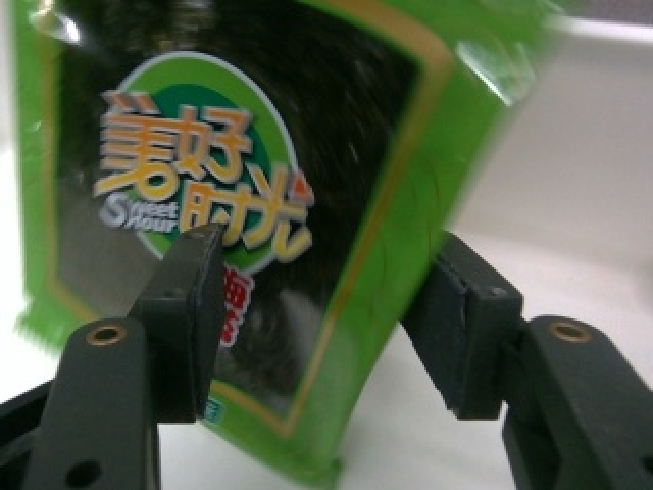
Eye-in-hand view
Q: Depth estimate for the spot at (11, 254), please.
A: 0.163 m
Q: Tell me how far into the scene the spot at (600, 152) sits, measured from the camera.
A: 0.115 m
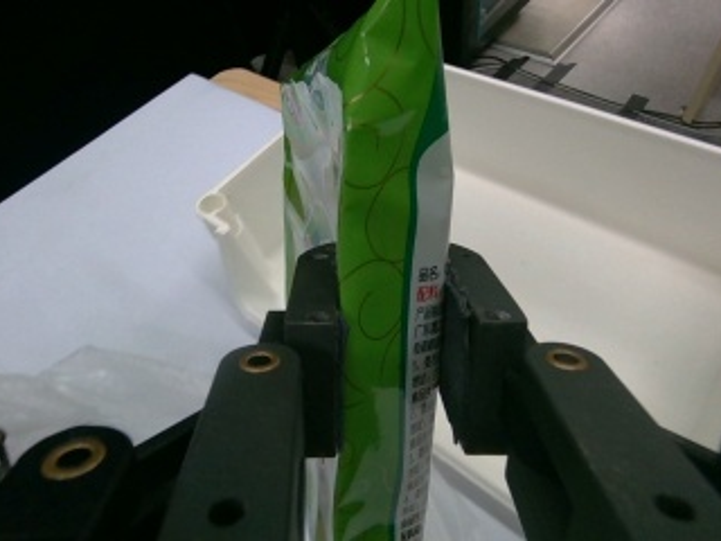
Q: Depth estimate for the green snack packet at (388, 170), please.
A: 0.075 m
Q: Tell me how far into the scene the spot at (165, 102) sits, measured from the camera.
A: 0.515 m
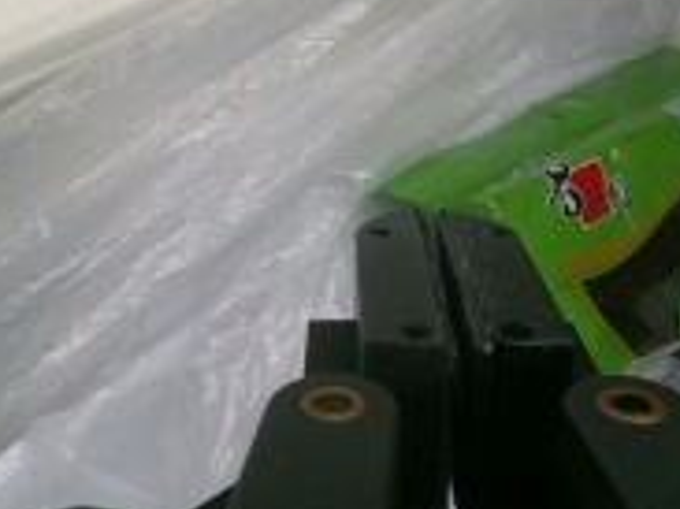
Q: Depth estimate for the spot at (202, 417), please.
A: 0.133 m
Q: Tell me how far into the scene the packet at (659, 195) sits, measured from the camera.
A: 0.166 m
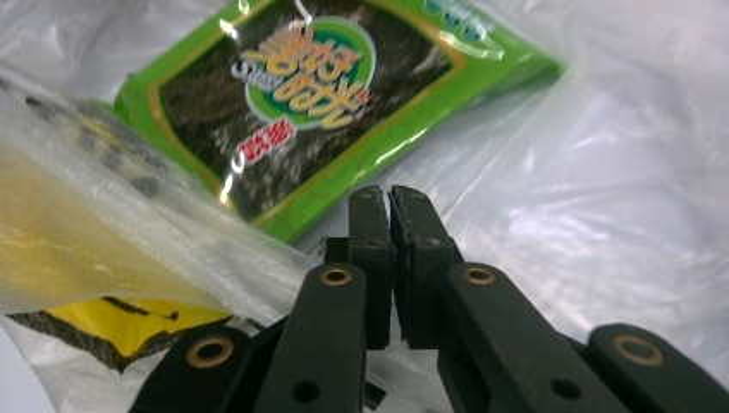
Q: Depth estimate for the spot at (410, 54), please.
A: 0.130 m
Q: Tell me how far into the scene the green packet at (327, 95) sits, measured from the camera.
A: 0.134 m
